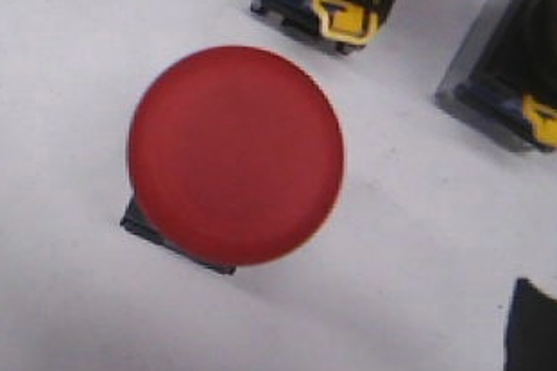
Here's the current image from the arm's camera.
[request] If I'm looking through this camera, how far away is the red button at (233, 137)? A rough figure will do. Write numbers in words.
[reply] Six inches.
